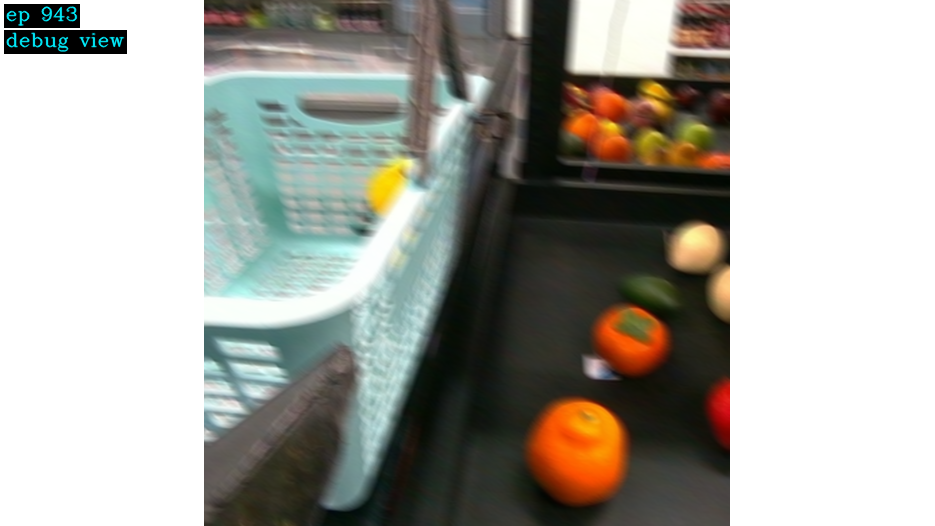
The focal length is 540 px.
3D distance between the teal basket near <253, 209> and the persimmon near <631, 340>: 44.2 cm.
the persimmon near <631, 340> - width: 8.4 cm.
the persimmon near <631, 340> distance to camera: 63.4 cm.
